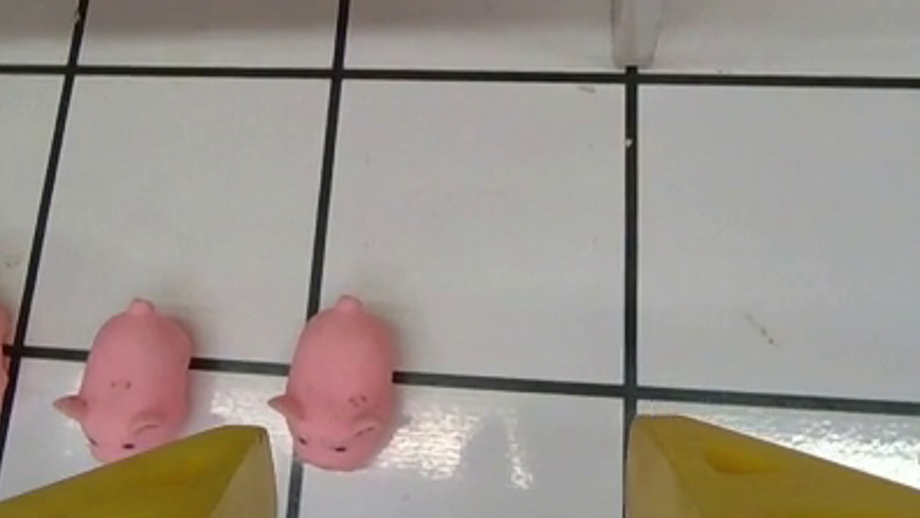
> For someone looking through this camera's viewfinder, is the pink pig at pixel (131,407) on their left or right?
left
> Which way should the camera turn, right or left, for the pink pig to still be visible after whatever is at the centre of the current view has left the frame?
left
